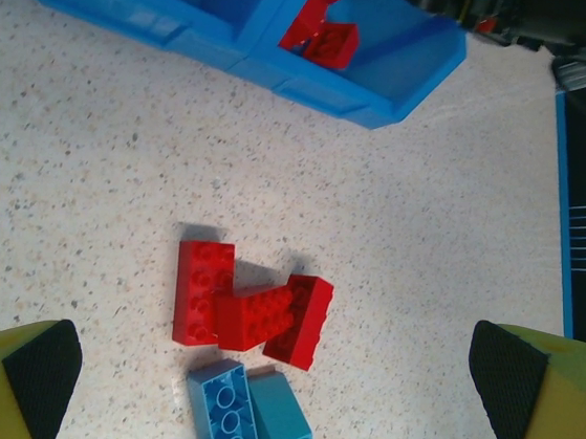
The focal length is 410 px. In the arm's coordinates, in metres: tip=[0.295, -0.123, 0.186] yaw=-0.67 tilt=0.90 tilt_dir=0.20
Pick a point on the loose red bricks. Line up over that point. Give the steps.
Loose red bricks: at (250, 305)
Where the gripper would land: (80, 294)
Gap right in the image ≈ 0.087 m
Gap up in the image ≈ -0.007 m
Image right, in the arm's axes = (cos(yaw), sin(yaw)) = (cos(-0.67), sin(-0.67)) = (0.784, -0.621)
Image up, in the arm's axes = (-sin(yaw), cos(yaw)) = (0.621, 0.784)
Move = gap right × image right + gap up × image up = 0.087 × (0.784, -0.621) + (-0.007) × (0.621, 0.784) = (0.064, -0.060) m
Goal = tip + move = (0.295, -0.123) + (0.064, -0.060) = (0.359, -0.183) m
Length of the move = √(0.064² + (-0.060)²) = 0.088 m
Lined up to begin with (within 0.02 m)? 0.088 ≥ 0.02, so no
